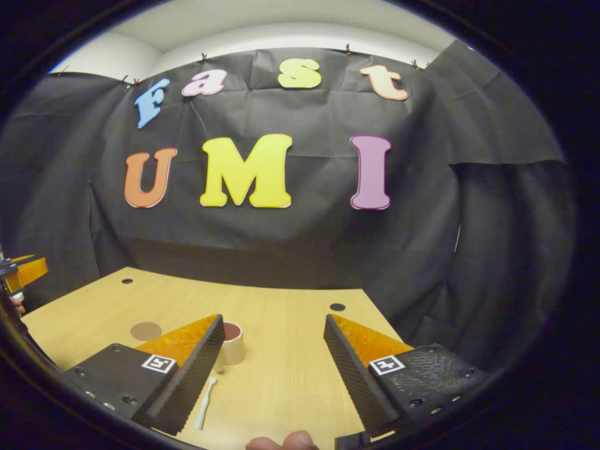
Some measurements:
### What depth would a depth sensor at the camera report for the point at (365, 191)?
81.9 cm

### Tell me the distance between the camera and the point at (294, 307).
72.3 cm

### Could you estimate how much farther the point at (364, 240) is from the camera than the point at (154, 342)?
79.6 cm

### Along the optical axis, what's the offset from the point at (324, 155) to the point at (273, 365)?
-44.4 cm

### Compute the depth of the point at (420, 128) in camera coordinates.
79.0 cm

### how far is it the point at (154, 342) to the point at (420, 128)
120.9 cm

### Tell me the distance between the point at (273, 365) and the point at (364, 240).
67.7 cm

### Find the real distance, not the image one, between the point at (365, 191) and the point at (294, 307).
61.3 cm

